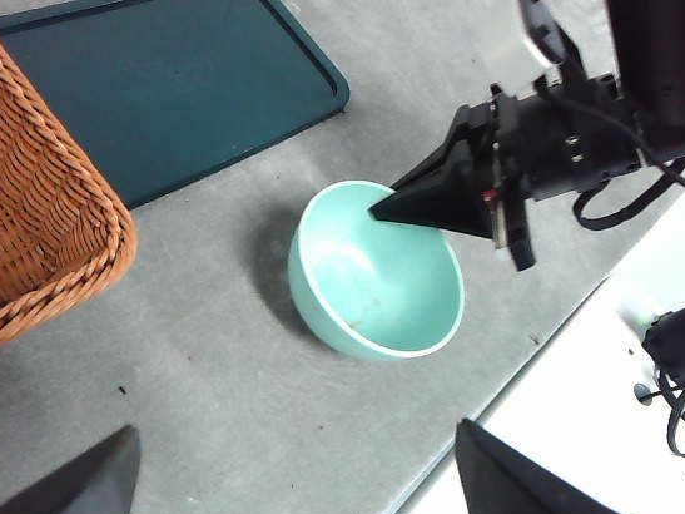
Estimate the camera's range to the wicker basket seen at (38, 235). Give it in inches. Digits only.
12.9
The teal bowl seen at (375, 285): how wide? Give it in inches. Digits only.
4.5
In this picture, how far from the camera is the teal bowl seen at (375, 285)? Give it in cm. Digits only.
40.7
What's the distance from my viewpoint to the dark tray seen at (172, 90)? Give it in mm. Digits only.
420
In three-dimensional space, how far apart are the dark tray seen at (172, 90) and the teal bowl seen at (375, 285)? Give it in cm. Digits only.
20.6
